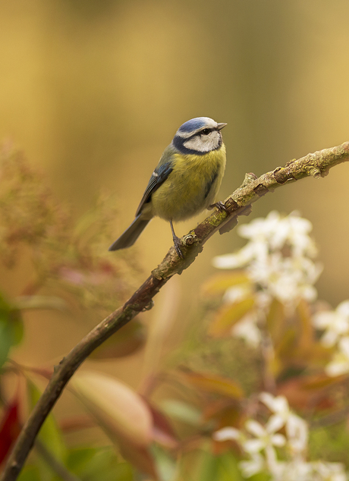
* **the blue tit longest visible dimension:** 11 cm
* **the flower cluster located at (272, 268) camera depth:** 45 cm
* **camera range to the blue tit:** 43 cm
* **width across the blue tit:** 5 cm
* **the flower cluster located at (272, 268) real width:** 7 cm
